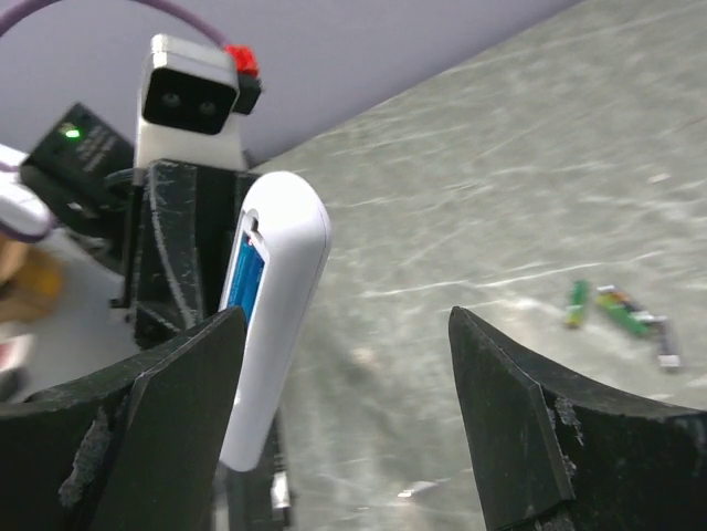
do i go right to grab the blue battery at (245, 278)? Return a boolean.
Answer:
False
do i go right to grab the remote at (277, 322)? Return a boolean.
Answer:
False
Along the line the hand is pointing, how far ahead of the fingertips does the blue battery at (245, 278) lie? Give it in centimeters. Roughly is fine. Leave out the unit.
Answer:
2
